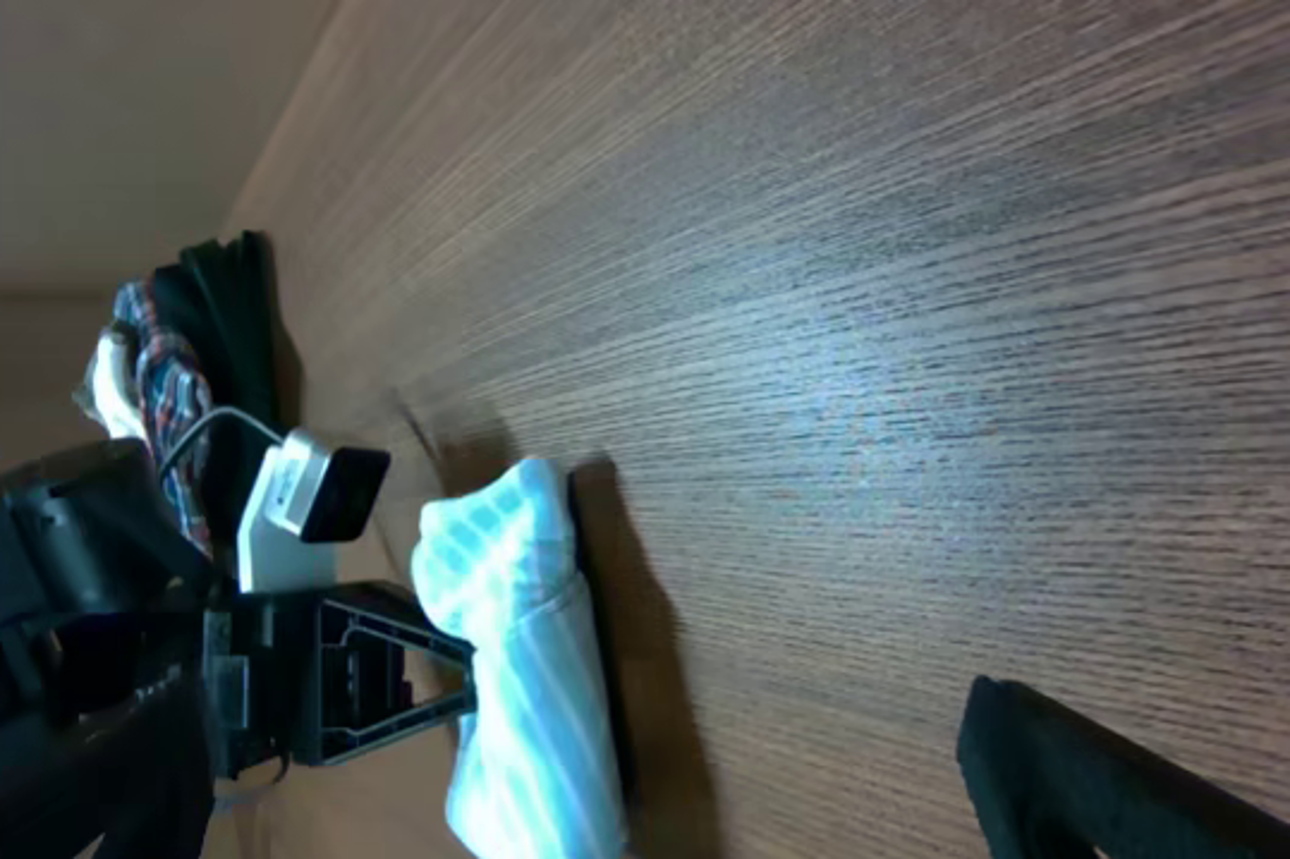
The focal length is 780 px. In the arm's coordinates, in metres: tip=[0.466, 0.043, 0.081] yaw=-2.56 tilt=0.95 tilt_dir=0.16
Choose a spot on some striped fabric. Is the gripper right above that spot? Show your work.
Striped fabric: pixel (532, 809)
Spot straight below the gripper: (986, 581)
Gap right in the image: about -0.121 m
Gap up in the image: about -0.094 m
Image right, in the arm's axes = (cos(yaw), sin(yaw)) = (cos(-2.56), sin(-2.56)) = (-0.836, -0.549)
Image up, in the arm's axes = (-sin(yaw), cos(yaw)) = (0.549, -0.836)
Move = gap right * image right + gap up * image up = -0.121 * (-0.836, -0.549) + (-0.094) * (0.549, -0.836) = (0.050, 0.145) m
Target = tip + move = (0.466, 0.043) + (0.050, 0.145) = (0.516, 0.188) m
Distance to move = sqrt(0.050^2 + 0.145^2) = 0.153 m
Lined up (within 0.02 m)? 0.153 >= 0.02, so no
